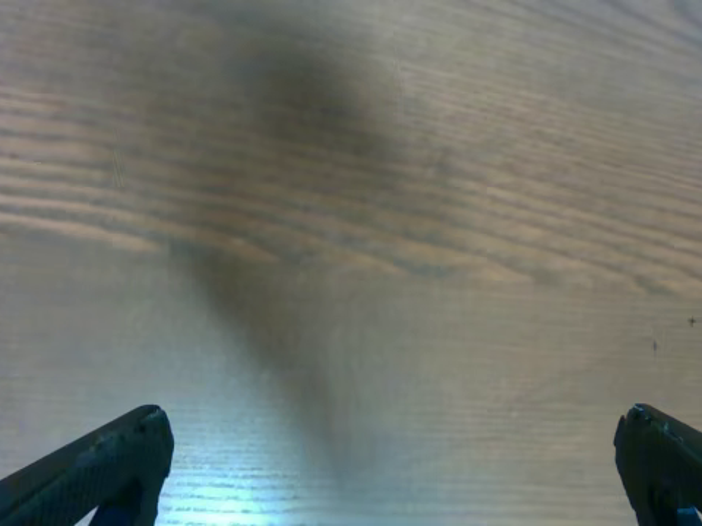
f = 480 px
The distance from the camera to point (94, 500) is 0.078 meters.
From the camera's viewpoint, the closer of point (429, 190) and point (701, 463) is point (701, 463).
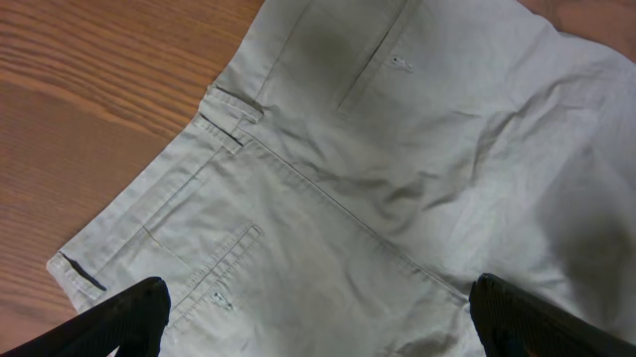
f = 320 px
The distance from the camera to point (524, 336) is 0.071 meters.
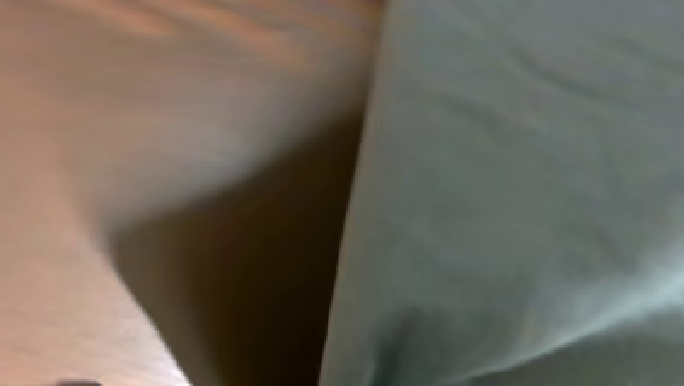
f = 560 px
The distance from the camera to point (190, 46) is 0.225 meters.
